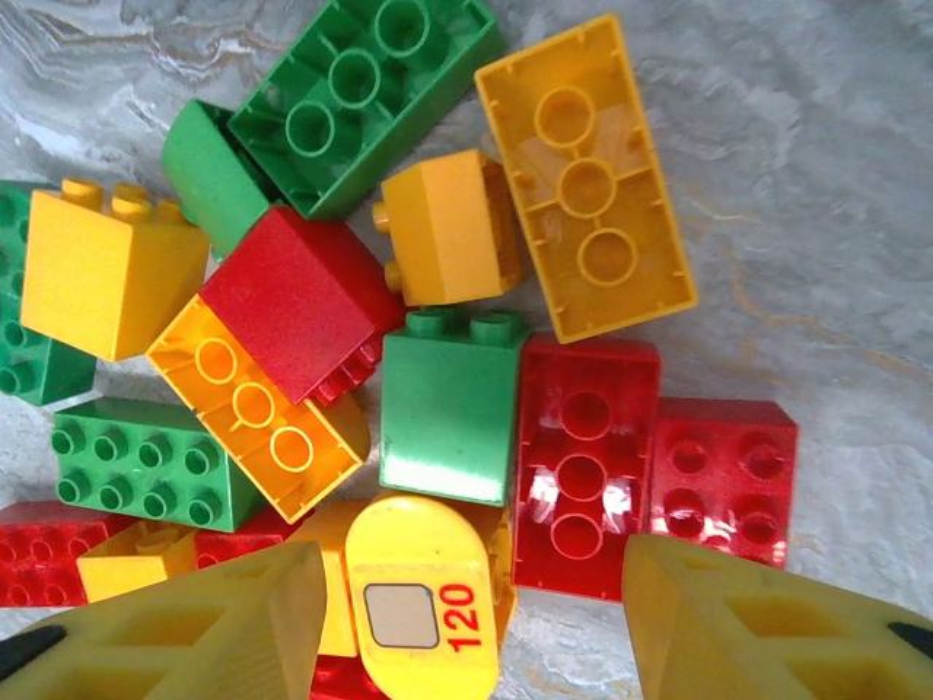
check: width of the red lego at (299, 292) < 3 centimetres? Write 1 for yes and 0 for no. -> 0
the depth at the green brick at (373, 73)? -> ~13.5 centimetres
